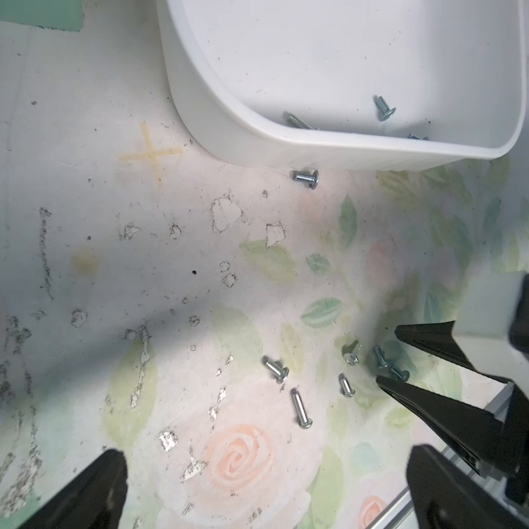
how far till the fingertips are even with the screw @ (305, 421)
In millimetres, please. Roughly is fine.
81

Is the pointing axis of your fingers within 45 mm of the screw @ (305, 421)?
No.

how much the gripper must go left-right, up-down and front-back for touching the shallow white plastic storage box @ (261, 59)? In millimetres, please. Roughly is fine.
left: 5, up: 120 and forward: 163

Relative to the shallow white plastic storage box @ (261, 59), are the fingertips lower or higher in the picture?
Lower.

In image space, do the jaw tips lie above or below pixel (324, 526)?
Above.

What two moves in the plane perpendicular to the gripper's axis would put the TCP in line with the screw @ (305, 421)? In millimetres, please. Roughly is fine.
right: 25 and down: 87

